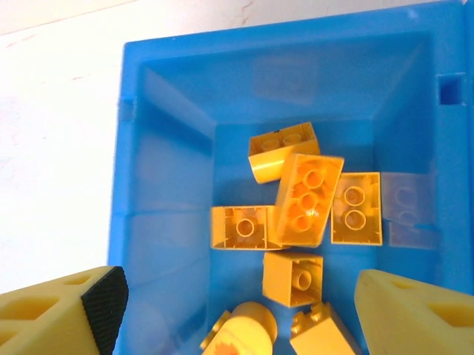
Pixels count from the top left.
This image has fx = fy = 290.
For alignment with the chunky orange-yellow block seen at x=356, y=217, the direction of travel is right.
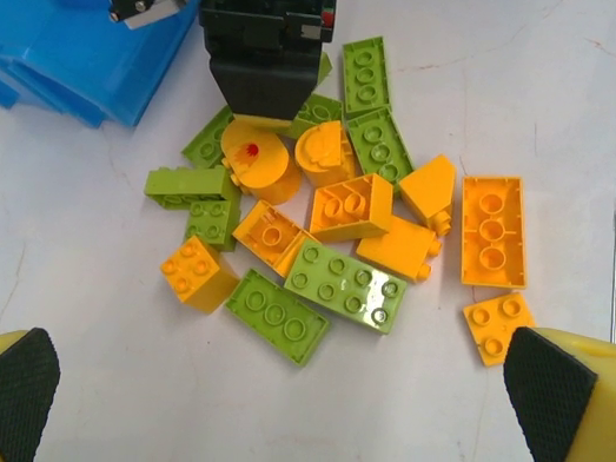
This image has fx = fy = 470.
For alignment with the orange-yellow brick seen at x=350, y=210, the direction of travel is right.
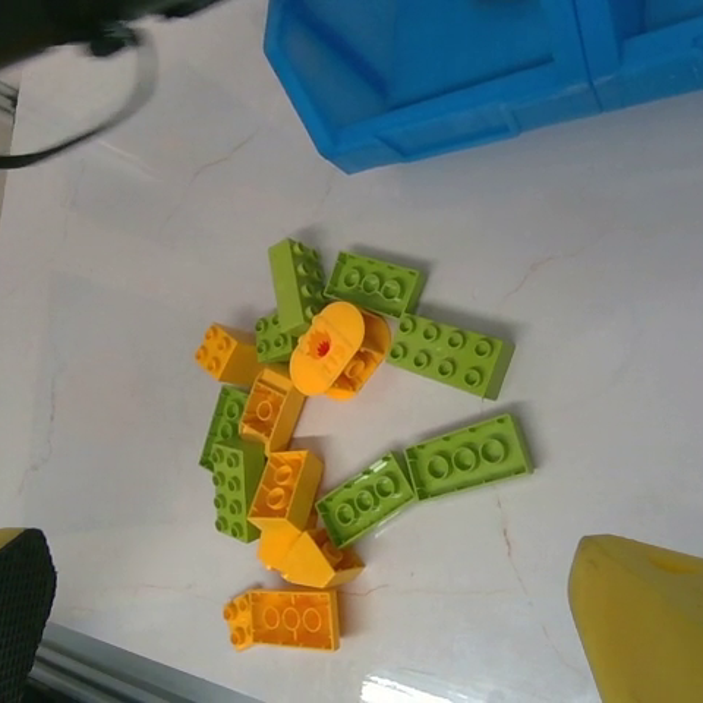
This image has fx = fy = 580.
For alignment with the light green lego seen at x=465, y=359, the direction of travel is right.
